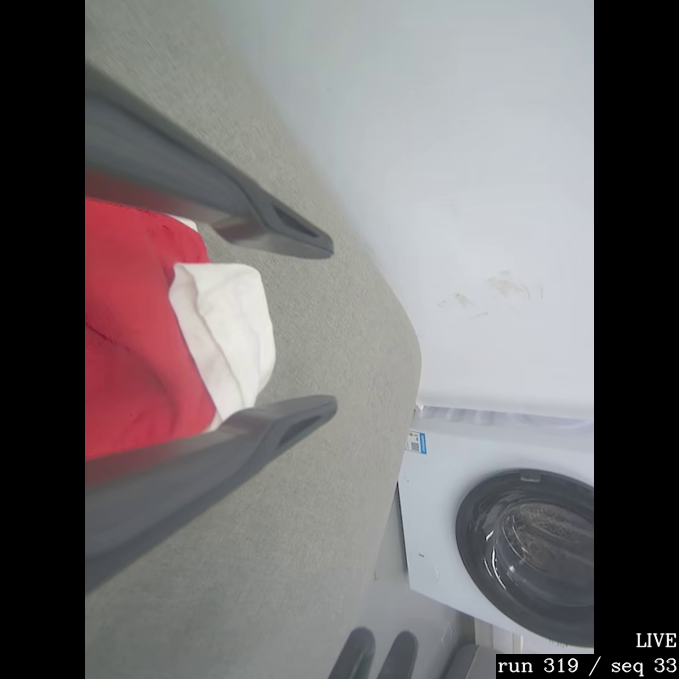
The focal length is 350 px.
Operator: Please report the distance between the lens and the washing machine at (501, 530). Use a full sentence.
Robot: From where the picture was taken, the washing machine at (501, 530) is about 83.9 cm away.
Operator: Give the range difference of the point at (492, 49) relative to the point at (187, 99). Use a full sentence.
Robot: With the point at (187, 99) set to zero depth, the point at (492, 49) sits at 10.9 cm.
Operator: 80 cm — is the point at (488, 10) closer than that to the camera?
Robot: Yes
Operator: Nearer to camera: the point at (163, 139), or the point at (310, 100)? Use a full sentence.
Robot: Comparing the point at (163, 139) with the point at (310, 100), the nearer to the camera is the point at (163, 139).
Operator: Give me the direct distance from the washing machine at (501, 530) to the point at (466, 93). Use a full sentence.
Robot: The Euclidean distance from the washing machine at (501, 530) to the point at (466, 93) measures 92.4 cm.
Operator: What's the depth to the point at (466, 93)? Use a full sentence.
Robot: Relative to the camera, the point at (466, 93) sits at a depth of 39.4 cm.
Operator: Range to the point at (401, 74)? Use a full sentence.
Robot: In this image, the depth of the point at (401, 74) is roughly 40.4 cm.
